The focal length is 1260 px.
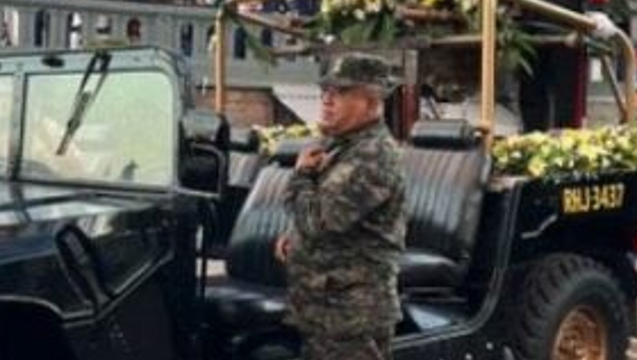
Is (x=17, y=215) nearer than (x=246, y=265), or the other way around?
(x=17, y=215)

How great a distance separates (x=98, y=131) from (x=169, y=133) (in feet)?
1.10

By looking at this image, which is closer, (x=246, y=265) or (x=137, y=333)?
(x=137, y=333)

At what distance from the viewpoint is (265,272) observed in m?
5.38

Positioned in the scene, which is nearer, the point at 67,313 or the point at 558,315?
the point at 67,313

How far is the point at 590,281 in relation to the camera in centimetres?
582

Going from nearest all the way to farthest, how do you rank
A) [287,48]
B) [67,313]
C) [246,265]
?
[67,313] < [246,265] < [287,48]

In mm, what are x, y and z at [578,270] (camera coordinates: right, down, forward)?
(1144, 398, 5814)

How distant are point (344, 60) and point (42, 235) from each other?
3.68 feet

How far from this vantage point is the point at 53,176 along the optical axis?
4.52 metres

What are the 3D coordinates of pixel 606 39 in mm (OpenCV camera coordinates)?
(1345, -662, 6184)

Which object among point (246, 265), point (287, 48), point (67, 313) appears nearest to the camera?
point (67, 313)

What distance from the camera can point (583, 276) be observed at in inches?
228

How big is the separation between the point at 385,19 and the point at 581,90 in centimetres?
114

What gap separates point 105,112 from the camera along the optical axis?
4.51 meters

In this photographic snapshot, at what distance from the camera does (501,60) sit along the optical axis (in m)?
6.24

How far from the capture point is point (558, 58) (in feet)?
21.7

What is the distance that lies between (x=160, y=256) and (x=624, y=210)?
288 cm

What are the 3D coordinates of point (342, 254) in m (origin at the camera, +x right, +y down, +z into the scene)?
(0.07, 0.23, 4.00)

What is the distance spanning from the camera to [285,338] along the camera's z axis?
469 centimetres

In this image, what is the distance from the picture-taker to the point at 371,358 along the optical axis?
13.3 ft

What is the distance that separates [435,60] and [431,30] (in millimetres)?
173

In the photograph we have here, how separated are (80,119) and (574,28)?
2590mm
